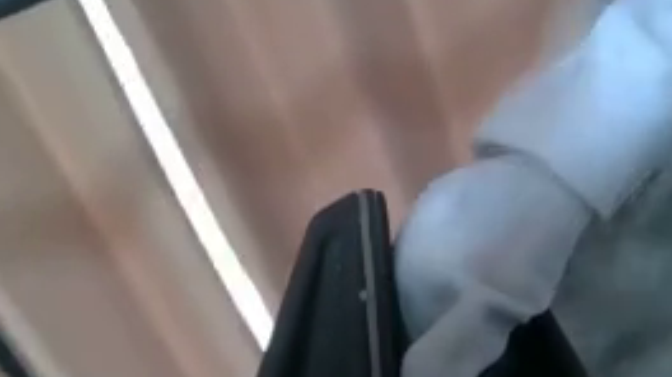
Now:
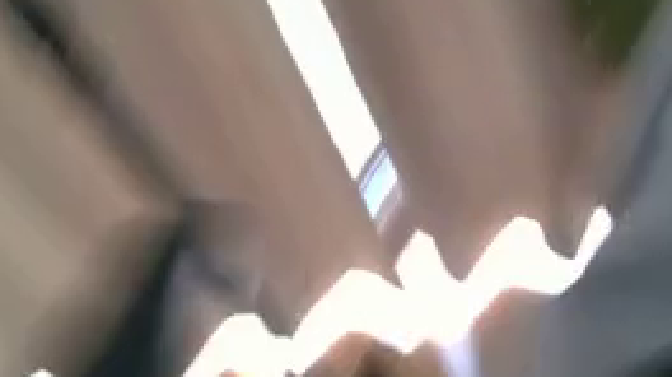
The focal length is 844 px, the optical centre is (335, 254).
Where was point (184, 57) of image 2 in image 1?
out of view
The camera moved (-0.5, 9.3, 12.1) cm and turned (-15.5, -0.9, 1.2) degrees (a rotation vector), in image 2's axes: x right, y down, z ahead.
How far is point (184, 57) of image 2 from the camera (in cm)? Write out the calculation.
In image 1: out of view, so can't triangulate
Depth by eye ≈ 91.2 cm
